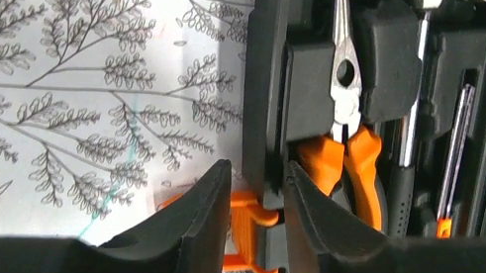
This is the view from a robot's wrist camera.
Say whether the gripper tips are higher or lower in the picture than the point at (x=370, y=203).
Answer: higher
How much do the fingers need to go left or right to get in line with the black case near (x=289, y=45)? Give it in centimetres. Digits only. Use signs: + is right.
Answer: 1.3
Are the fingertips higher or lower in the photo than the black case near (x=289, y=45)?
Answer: lower
